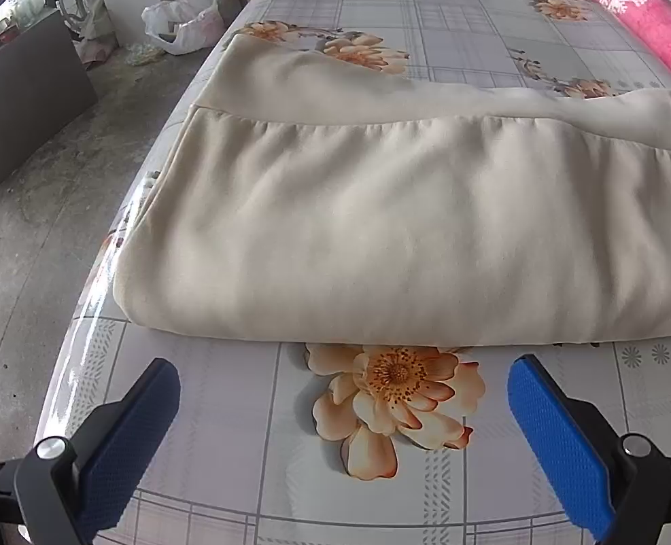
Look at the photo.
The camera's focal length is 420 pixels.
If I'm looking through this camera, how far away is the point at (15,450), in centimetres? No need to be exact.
64
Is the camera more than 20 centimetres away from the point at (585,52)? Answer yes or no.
Yes
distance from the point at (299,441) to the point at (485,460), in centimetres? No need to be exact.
9
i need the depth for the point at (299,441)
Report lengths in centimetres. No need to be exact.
20
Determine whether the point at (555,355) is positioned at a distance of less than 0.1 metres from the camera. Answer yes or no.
No
